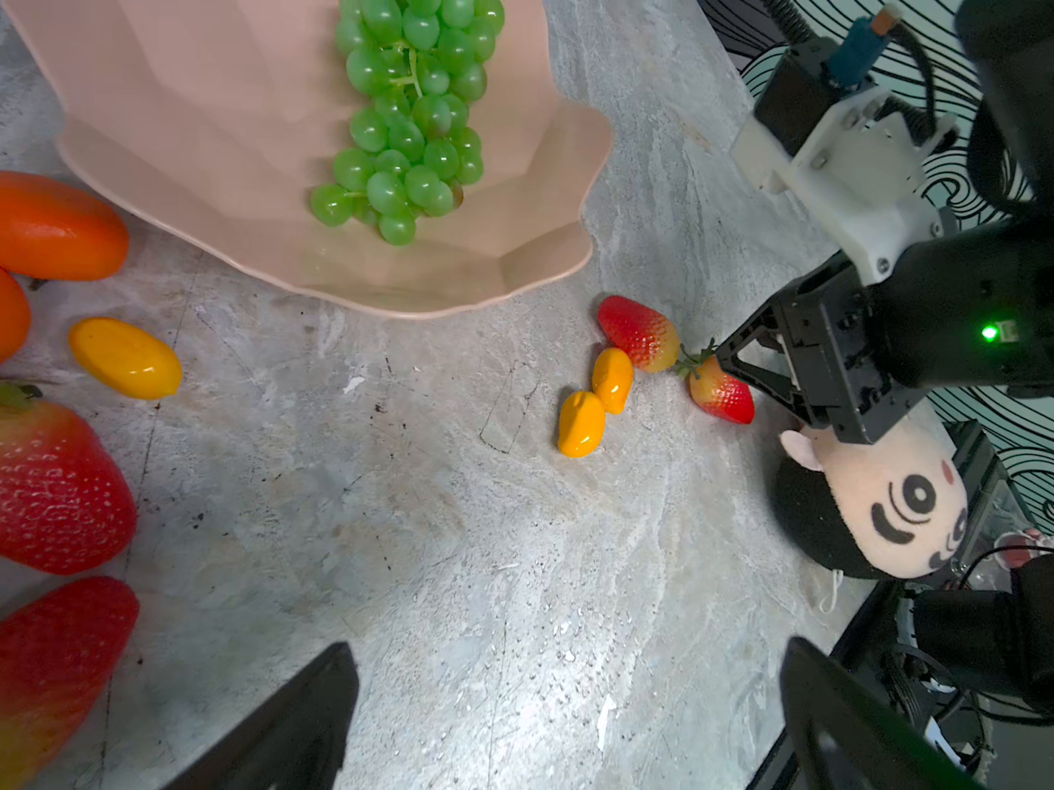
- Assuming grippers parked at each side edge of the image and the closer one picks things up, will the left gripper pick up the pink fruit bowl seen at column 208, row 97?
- Yes.
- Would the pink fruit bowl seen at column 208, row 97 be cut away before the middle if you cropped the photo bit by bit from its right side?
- No.
